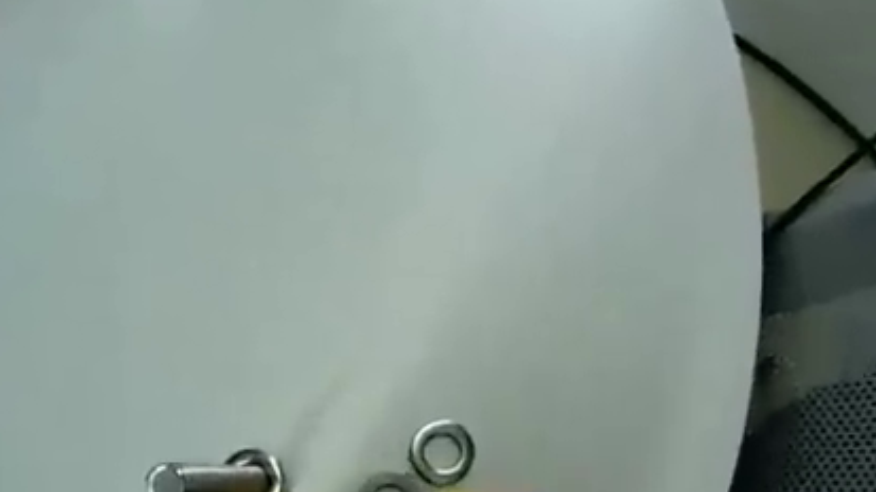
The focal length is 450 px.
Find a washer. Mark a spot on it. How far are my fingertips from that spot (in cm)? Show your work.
Where the fingertips would meet: at (372, 476), depth ≈ 12.4 cm
Washer: at (446, 429), depth ≈ 13.3 cm
Forward = object depth - fingertip depth = 13.3 - 12.4 = 0.9 cm
Right of the fingertips ≈ 2.3 cm
Down from the fingertips ≈ -1.2 cm
Straight-line distance = sqrt(forward^2 + right^2 + down^2) = sqrt(0.9^2 + 2.3^2 + (-1.2)^2) = 2.7 cm
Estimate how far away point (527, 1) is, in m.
0.215
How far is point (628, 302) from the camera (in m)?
0.146
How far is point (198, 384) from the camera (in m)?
0.142
